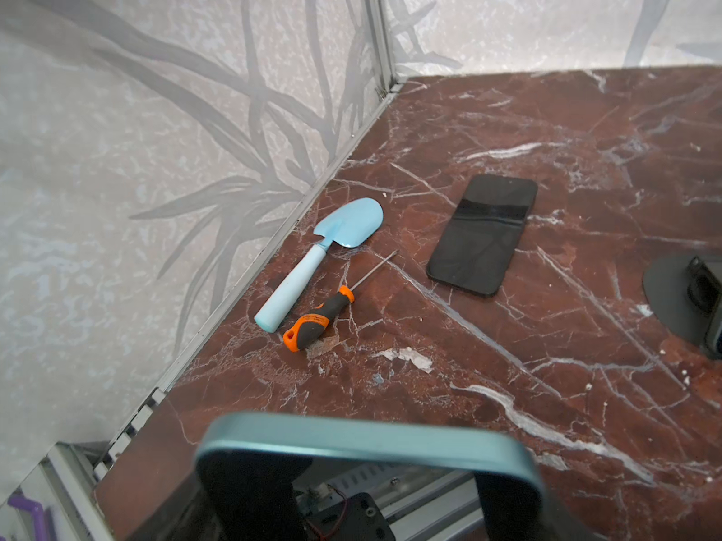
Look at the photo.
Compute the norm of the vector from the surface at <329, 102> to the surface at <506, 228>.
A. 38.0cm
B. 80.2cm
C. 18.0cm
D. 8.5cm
A

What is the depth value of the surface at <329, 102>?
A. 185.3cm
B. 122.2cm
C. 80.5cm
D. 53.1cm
D

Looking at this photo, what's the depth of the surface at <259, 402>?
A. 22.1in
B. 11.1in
B

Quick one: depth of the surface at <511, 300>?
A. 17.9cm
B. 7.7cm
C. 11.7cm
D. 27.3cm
D

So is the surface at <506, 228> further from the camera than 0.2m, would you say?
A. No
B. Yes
B

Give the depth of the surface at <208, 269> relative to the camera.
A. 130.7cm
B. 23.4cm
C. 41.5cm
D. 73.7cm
C

